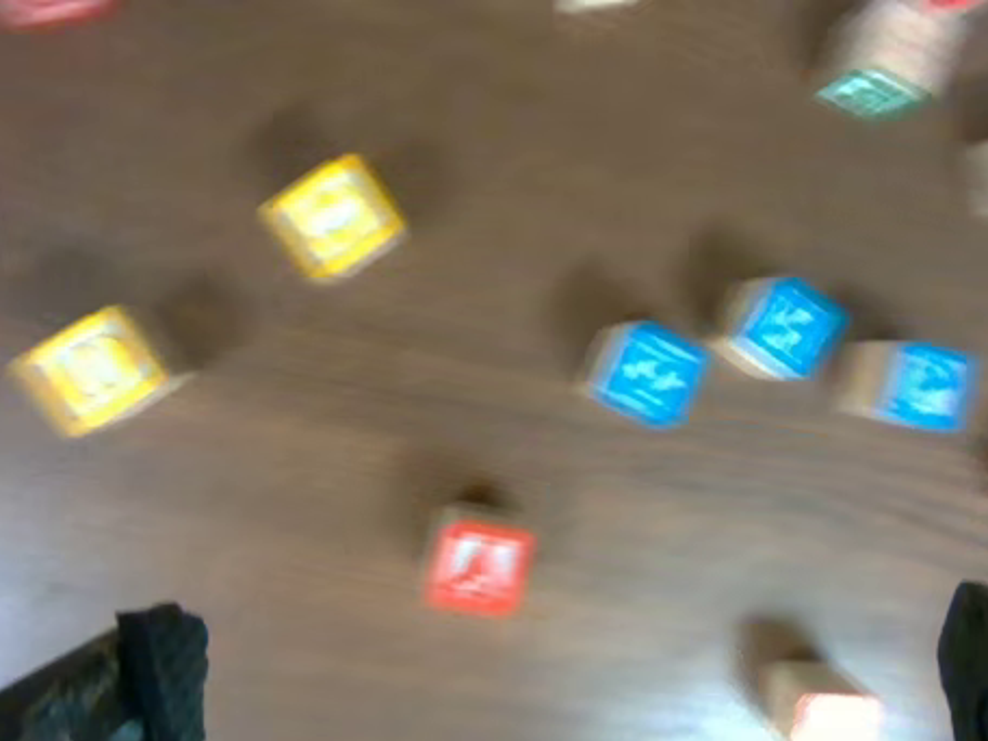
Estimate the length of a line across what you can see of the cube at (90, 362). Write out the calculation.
Real size ≈ 3.3 cm
Opposite edges: (69, 328), (124, 417)
Size in pixels = √((124 − 69)² + (417 − 328)²) = 105 px
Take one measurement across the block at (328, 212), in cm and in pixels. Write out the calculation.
Real size ≈ 3.5 cm
Opposite edges: (304, 176), (365, 265)
Size in pixels = √((365 − 304)² + (265 − 176)²) = 108 px
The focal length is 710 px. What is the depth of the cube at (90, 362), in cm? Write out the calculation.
Depth = focal length × real size ÷ size in pixels = 710 × 3.3 ÷ 105 = 22.3 cm
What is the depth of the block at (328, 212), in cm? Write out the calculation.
Depth = focal length × real size ÷ size in pixels = 710 × 3.5 ÷ 108 = 23.0 cm
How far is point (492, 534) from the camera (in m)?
0.25
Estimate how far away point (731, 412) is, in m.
0.30
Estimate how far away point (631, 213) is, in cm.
28.4
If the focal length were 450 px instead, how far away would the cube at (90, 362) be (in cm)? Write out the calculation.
Depth = focal length × real size ÷ size in pixels = 450 × 3.3 ÷ 105 = 14.1 cm
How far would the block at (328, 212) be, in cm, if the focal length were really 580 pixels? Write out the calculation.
Depth = focal length × real size ÷ size in pixels = 580 × 3.5 ÷ 108 = 18.8 cm
